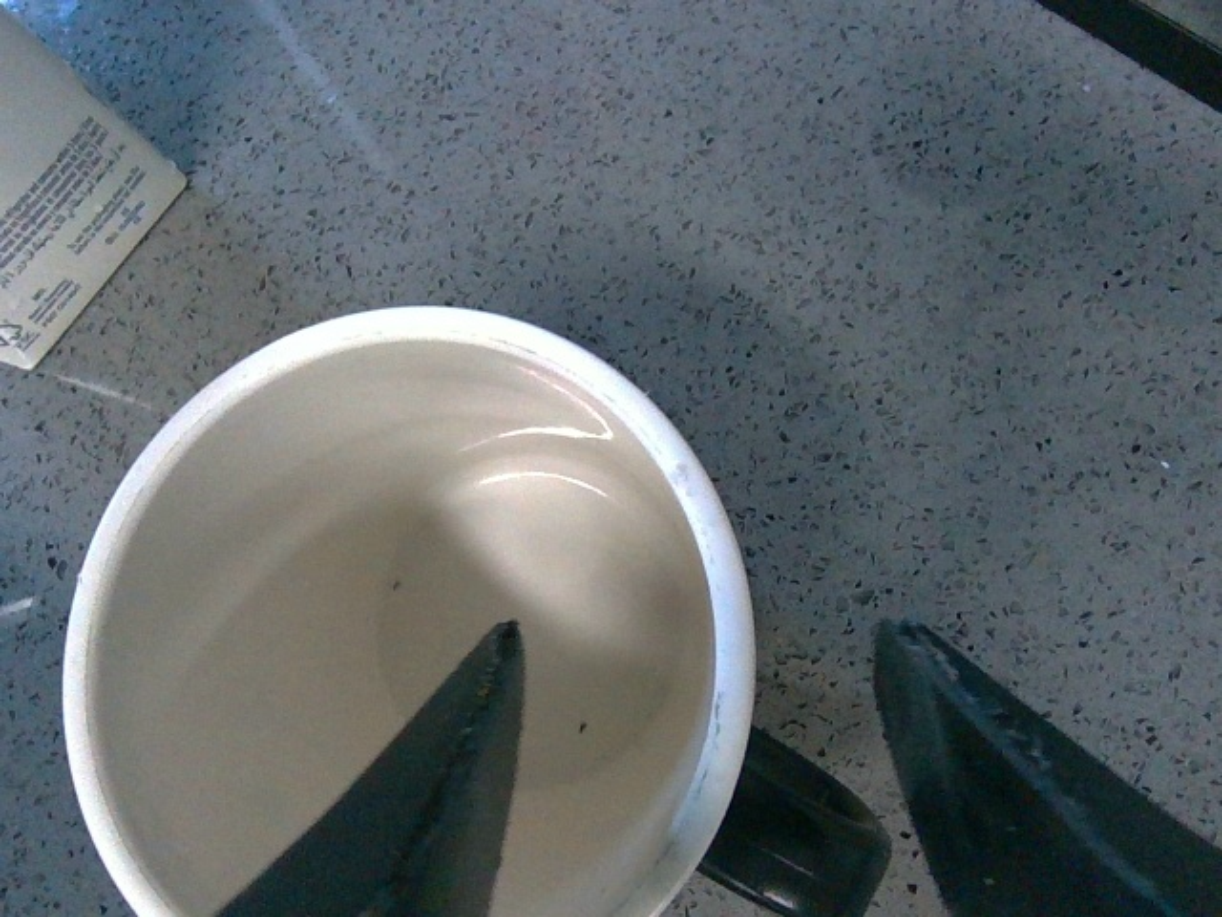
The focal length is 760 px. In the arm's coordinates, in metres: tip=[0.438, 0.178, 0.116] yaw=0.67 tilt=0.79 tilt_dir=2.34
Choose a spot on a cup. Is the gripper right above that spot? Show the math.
Cup: at (256, 568)
Going straight down, the gripper lands at: (678, 653)
Offset right in the picture ~ -0.073 m
Offset up in the picture ~ 0.012 m
Picture right, in the arm's axes = (cos(yaw), sin(yaw)) = (cos(0.67), sin(0.67)) = (0.784, 0.621)
Picture up, in the arm's axes = (-sin(yaw), cos(yaw)) = (-0.621, 0.784)
Move = offset right * picture right + offset up * picture up = -0.073 * (0.784, 0.621) + 0.012 * (-0.621, 0.784) = (-0.065, -0.036) m
Target = tip + move = (0.438, 0.178) + (-0.065, -0.036) = (0.373, 0.142) m
Distance to move = sqrt((-0.065)**2 + (-0.036)**2) = 0.074 m
Lined up (within 0.02 m)? 0.074 >= 0.02, so no
